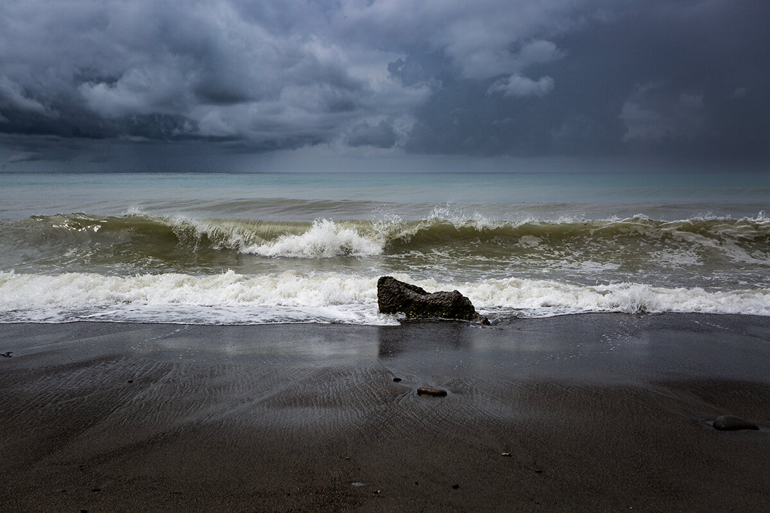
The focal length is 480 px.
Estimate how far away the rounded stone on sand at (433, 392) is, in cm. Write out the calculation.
Edge pixels: (416, 390), (447, 393)
True size ≈ 22.7 cm
Size in the image = sqrt((447 - 416)^2 + (393 - 390)^2) = 31 px
Depth = focal length * true size / size in the image = 480 * 22.7 / 31 = 351.5 cm
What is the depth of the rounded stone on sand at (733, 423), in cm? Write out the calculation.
Edge pixels: (712, 426), (757, 426)
True size ≈ 28.8 cm
Size in the image = 757 - 712 = 45 px
Depth = focal length * true size / size in the image = 480 * 28.8 / 45 = 307.2 cm
